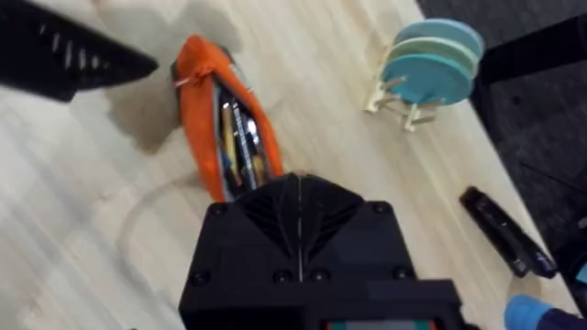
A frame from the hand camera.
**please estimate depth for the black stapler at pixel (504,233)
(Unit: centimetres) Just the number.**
52.1

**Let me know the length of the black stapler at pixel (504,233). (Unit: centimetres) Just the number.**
17.4

